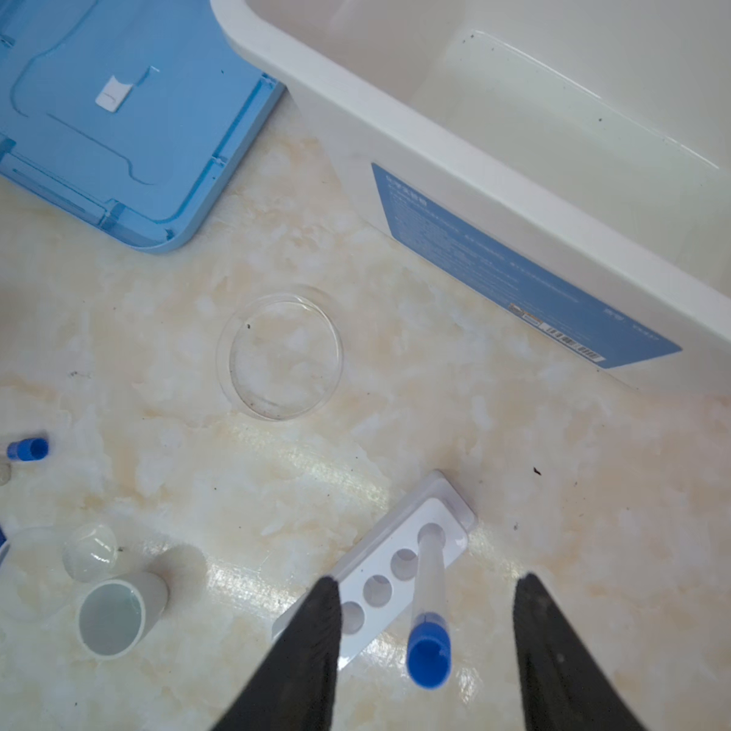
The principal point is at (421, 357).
Prompt: where's the test tube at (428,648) relative to the fingertips? xyz in meters, axes x right, y down, z forward
Response: (0.003, 0.038, 0.043)

